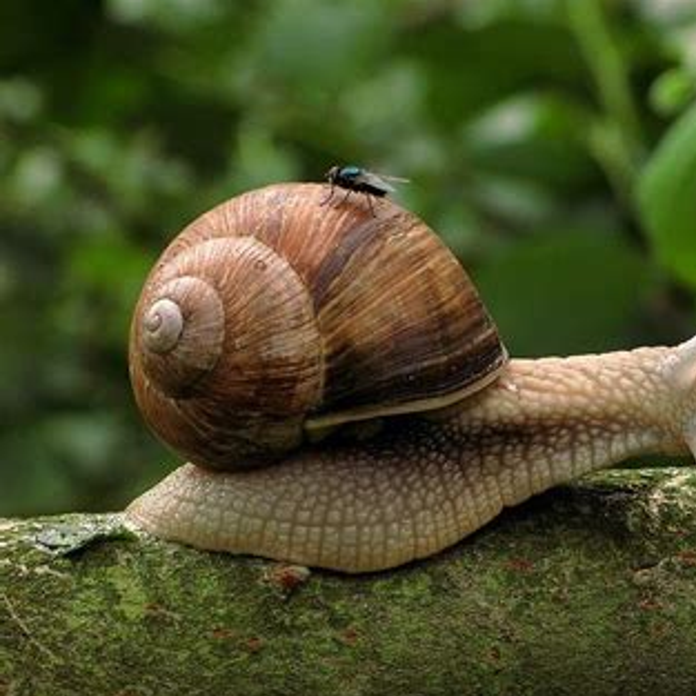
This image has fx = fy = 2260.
**Please tell me how long the snail shell near (x=303, y=323) is. Measure in meters. Return JSON.**
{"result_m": 0.043}

**Camera-to-snail near (x=374, y=385) range? Measure in meters. Return JSON.**
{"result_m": 0.276}

**Give me the direct distance from the black fly near (x=359, y=183) to the snail near (x=374, y=385). Measure in meters. Return JSON.**
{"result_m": 0.026}

**What depth would a depth sensor at the camera report for the snail shell near (x=303, y=323)? Measure in meters. Return JSON.**
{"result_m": 0.275}

